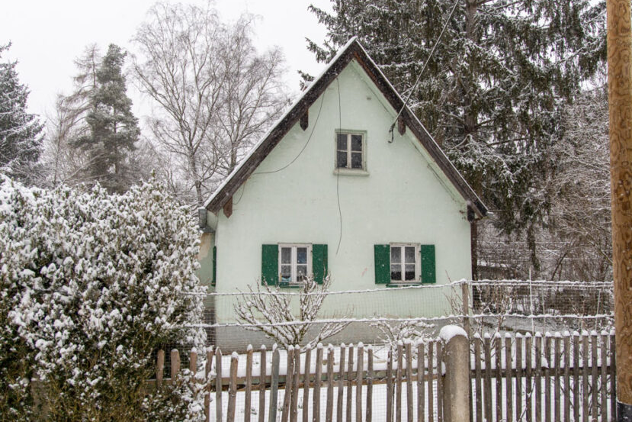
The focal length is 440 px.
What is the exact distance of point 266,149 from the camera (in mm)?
10129

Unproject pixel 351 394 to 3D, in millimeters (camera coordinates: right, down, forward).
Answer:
(339, 1771, 4213)

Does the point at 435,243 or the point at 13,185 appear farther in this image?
the point at 435,243

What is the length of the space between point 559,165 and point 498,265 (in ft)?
17.4

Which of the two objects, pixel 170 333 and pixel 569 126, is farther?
pixel 569 126

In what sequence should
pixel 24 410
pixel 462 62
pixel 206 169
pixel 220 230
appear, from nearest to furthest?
1. pixel 24 410
2. pixel 220 230
3. pixel 462 62
4. pixel 206 169

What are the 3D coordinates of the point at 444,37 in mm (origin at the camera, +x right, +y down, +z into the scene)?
(4167, -5586, 14492)

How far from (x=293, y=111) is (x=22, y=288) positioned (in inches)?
301

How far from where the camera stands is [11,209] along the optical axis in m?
3.77

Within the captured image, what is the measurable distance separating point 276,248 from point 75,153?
23032mm

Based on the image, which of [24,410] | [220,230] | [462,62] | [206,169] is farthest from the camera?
[206,169]

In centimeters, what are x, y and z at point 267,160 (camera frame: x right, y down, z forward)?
(-116, -119, 1054)

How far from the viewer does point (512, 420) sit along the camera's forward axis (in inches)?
178

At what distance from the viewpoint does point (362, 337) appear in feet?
34.3

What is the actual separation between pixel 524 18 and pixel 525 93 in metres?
2.43

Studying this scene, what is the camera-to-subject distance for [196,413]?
3.71 meters

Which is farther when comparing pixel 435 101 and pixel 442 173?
pixel 435 101

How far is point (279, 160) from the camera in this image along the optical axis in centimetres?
1062

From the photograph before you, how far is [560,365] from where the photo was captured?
4.77 m

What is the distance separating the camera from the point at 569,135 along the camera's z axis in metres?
14.8

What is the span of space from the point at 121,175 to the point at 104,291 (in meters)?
26.4

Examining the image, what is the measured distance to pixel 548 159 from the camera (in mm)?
14385

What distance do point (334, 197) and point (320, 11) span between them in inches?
447
